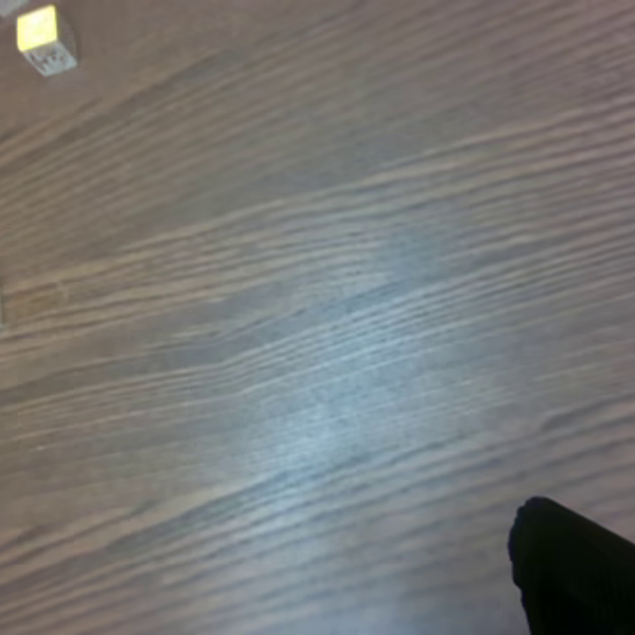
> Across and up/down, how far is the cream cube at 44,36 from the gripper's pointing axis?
Move 13.9 centimeters left and 8.4 centimeters up.
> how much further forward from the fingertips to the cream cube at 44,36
The cream cube at 44,36 is 37.2 centimeters ahead.
